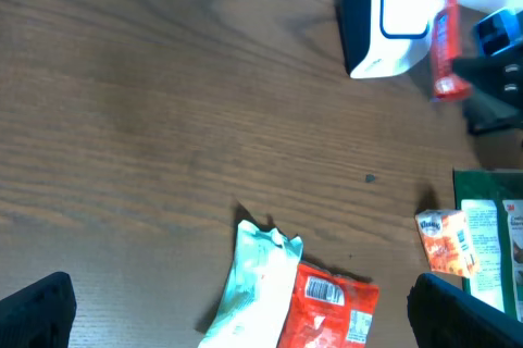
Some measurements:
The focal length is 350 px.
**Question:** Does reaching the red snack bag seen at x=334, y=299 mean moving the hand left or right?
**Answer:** My answer: right.

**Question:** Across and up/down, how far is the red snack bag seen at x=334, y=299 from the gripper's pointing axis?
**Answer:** Go 9.9 cm right and 21.1 cm down.

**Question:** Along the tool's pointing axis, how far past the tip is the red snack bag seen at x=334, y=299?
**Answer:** Roughly 19.7 cm ahead of the tips.

